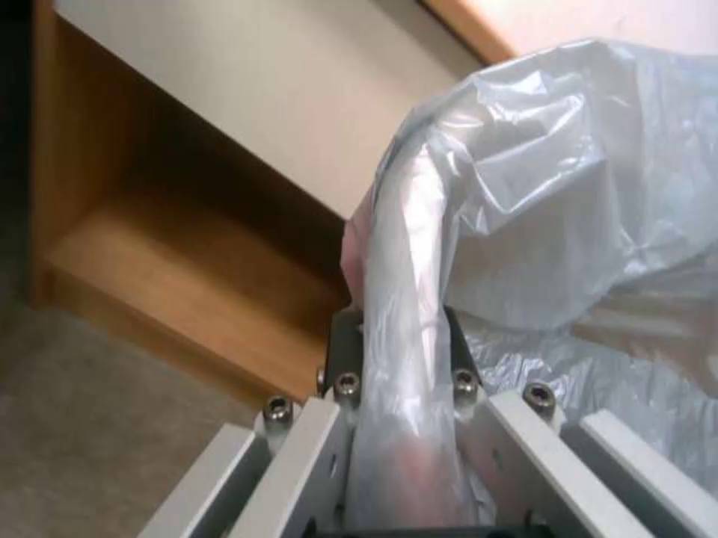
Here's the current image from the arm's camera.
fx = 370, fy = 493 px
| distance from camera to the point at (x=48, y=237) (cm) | 39.5 |
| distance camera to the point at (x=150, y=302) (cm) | 43.9 |
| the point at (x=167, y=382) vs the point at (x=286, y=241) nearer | point at (x=167, y=382) |
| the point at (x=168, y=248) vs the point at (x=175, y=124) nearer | point at (x=168, y=248) |
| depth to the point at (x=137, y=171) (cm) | 53.5 |
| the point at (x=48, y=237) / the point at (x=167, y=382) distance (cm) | 17.8 |
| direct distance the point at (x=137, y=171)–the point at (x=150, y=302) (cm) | 18.5 |
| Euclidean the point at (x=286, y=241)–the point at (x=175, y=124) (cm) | 23.8 |
